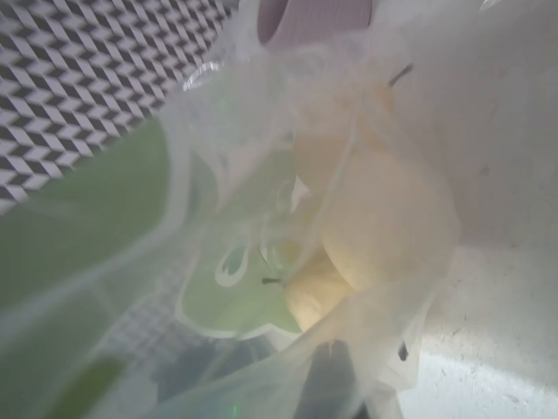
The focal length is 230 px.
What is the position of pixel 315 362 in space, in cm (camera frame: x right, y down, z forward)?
(1.2, 4.7, 7.4)

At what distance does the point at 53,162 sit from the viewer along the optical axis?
50.9 centimetres

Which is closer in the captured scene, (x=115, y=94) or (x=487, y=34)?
(x=487, y=34)

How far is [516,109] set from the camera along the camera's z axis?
4.82 inches

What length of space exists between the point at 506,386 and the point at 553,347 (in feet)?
0.114

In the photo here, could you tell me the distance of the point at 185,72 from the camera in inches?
23.68

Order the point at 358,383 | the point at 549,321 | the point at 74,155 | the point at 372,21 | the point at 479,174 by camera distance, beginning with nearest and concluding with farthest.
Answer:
the point at 358,383 → the point at 549,321 → the point at 479,174 → the point at 372,21 → the point at 74,155

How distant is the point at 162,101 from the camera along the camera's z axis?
0.585 m

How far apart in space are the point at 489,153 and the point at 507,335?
0.103 metres

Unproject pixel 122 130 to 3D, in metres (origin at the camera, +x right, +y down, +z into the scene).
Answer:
(-0.330, -0.157, 0.556)

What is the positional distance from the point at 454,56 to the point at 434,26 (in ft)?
0.107

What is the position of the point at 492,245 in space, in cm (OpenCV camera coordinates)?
(13.2, 2.1, 12.8)

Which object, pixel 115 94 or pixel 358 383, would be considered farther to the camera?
pixel 115 94

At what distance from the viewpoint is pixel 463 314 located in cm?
13.9

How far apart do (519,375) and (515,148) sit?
123 mm

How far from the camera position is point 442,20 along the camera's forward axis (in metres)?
0.163

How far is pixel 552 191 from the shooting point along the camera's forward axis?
0.351 feet

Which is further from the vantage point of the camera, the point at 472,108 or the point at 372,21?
the point at 372,21

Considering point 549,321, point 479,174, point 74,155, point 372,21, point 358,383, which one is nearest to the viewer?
point 358,383

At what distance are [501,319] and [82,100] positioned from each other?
704mm

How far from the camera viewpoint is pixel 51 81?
50.3 cm

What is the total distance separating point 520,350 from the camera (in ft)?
0.372

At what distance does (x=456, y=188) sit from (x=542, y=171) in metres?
0.043
